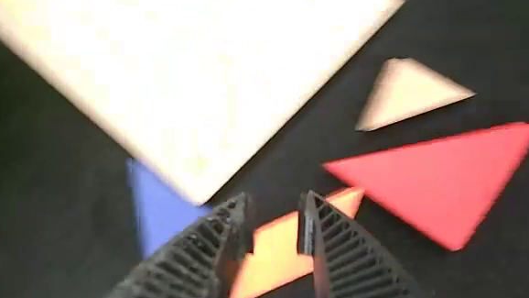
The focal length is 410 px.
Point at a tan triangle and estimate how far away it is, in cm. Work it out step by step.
Position in the image: (409, 92)
Edges: (397, 59), (416, 115)
Apparent size = √((416 − 397)² + (115 − 59)²) = 59 px
Actual size ≈ 2.6 cm
Depth = focal length × actual size ÷ apparent size = 410 × 2.6 ÷ 59 = 18.1 cm
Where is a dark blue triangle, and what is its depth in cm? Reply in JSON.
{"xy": [158, 214], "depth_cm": 16.8}
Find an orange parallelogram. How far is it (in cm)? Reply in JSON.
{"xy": [286, 259], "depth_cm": 17.2}
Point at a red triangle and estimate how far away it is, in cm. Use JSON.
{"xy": [446, 178], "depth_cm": 18.1}
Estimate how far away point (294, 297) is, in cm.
18.1
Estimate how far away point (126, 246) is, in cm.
16.9
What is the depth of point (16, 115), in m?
0.160
